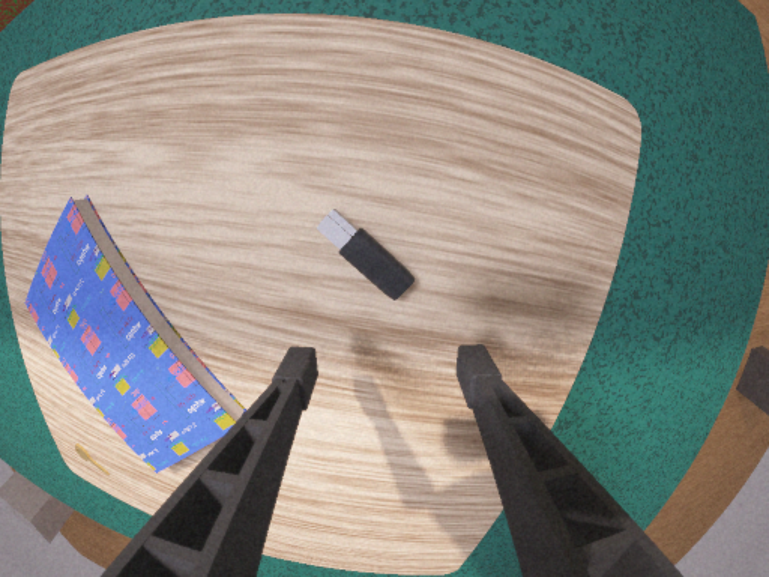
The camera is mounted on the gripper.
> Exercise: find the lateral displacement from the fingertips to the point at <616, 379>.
Right by 158 mm
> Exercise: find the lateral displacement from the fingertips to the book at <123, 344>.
Left by 162 mm
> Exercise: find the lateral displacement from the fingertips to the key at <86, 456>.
Left by 315 mm
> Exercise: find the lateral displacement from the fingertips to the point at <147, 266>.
Left by 140 mm
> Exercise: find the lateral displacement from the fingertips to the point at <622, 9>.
Right by 143 mm
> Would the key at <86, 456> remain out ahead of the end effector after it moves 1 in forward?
Yes
